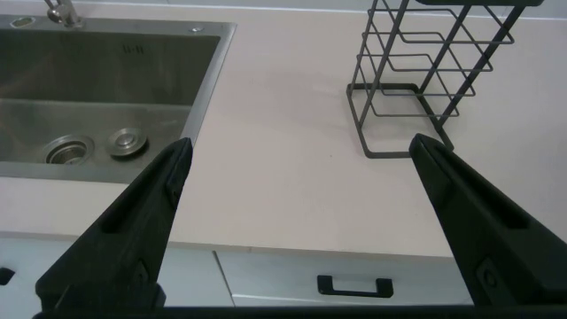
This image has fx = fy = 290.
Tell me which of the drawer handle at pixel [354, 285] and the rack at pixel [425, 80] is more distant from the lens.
The rack.
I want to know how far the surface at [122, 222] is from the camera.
About 0.082 metres.
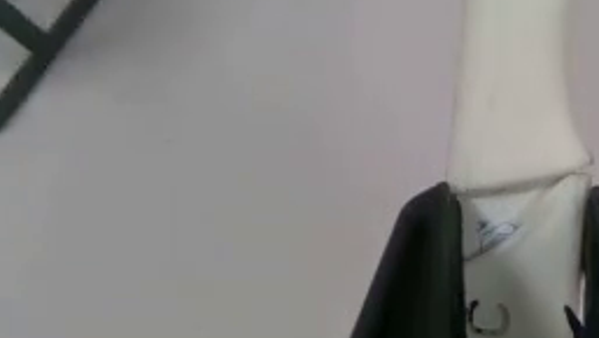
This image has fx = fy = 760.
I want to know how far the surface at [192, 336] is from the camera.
About 0.284 metres.
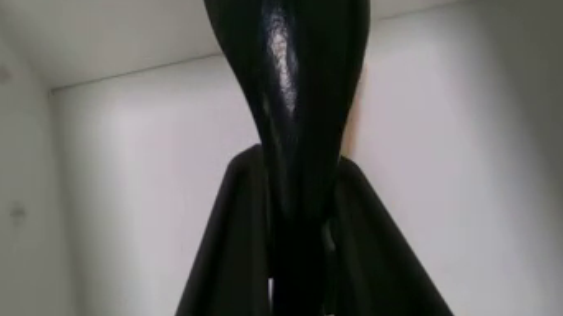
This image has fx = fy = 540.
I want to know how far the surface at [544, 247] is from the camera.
About 0.240 metres.
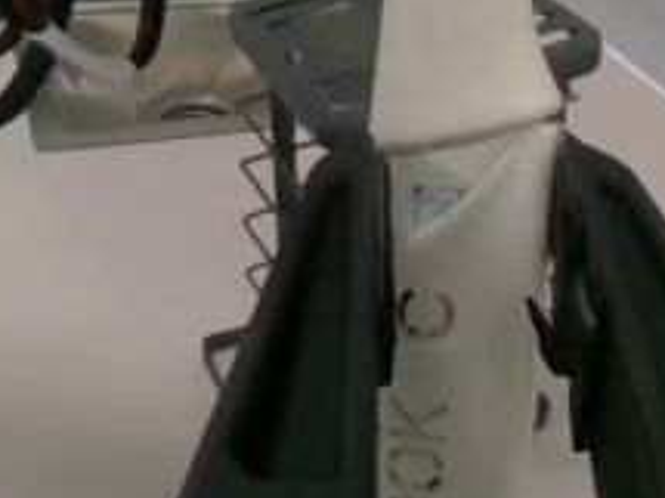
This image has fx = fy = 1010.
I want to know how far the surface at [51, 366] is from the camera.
About 0.485 metres.
